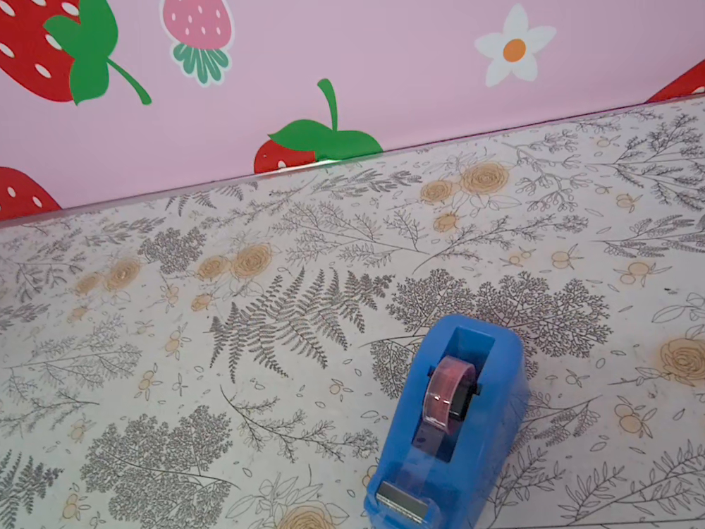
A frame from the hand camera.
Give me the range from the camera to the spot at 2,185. 61.8 cm
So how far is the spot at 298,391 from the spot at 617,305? 21.6 cm
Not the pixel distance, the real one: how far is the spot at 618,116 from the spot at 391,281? 24.2 cm
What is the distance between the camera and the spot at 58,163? 58.3 cm
